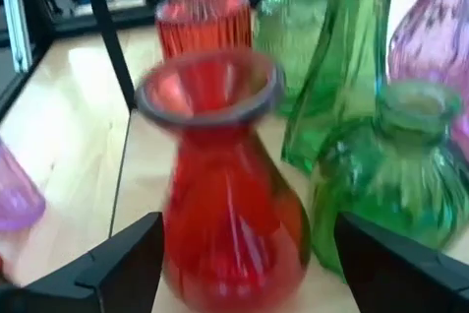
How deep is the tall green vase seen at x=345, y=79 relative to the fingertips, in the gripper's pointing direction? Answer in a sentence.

The tall green vase seen at x=345, y=79 lies ahead of the gripper tips, along the gripper axis, by 7.4 cm.

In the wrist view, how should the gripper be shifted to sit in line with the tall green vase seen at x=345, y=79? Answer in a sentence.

Relative to where the gripper currently aims, the tall green vase seen at x=345, y=79 lies 5.6 cm to the right and 4.5 cm up.

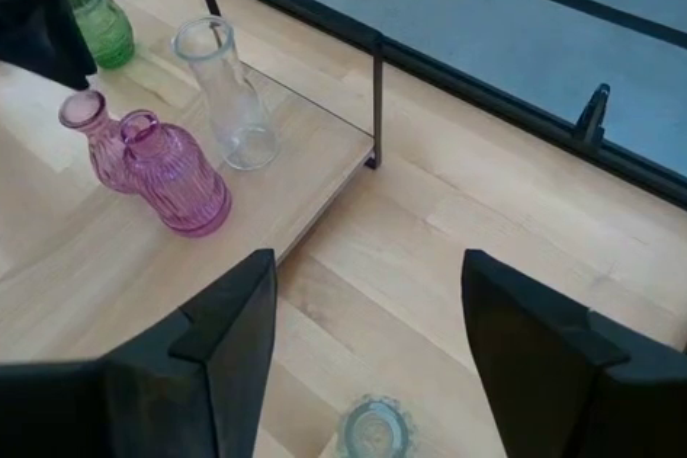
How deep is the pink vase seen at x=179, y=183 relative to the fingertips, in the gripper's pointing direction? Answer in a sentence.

The pink vase seen at x=179, y=183 lies ahead of the gripper tips, along the gripper axis, by 24.8 cm.

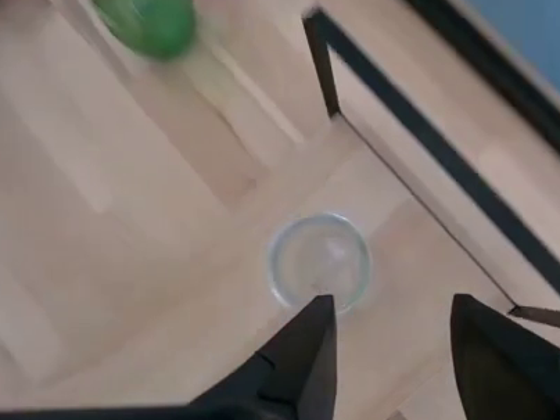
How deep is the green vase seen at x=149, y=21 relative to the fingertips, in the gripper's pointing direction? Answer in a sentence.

The green vase seen at x=149, y=21 lies ahead of the gripper tips, along the gripper axis, by 30.2 cm.

